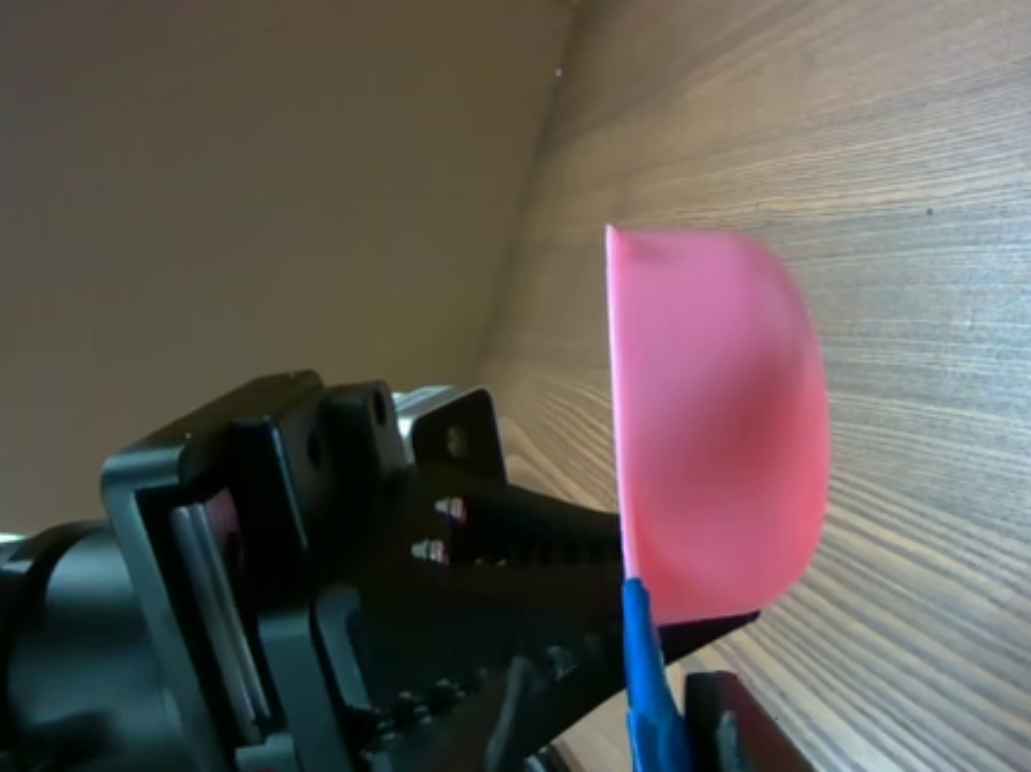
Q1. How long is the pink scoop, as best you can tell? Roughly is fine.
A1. 65 millimetres

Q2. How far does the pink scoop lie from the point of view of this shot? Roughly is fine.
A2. 120 millimetres

